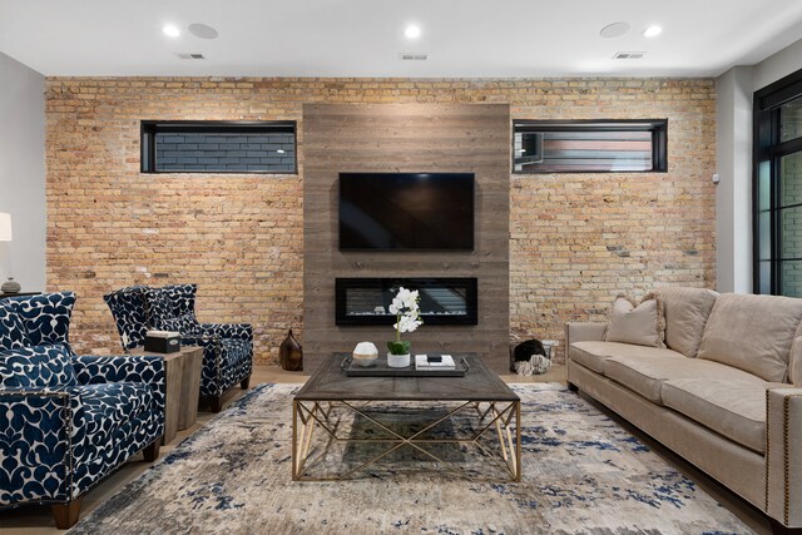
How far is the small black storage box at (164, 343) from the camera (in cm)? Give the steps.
Edge pixels: (143, 341), (180, 343)
Real size: about 23.4 cm
Apparent size = sqrt((180 - 143)^2 + (343 - 341)^2) = 37 px
Focal length: about 500 px
Depth = focal length * real size / apparent size = 500 * 23.4 / 37 = 316.2 cm
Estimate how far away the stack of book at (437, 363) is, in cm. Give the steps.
Edge pixels: (414, 362), (455, 362)
Real size: about 25.7 cm
Apparent size = 455 - 414 = 41 px
Depth = focal length * real size / apparent size = 500 * 25.7 / 41 = 313.4 cm
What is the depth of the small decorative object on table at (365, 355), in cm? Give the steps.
Edge pixels: (352, 354), (378, 354)
Real size: about 16.3 cm
Apparent size = 378 - 352 = 26 px
Depth = focal length * real size / apparent size = 500 * 16.3 / 26 = 313.5 cm
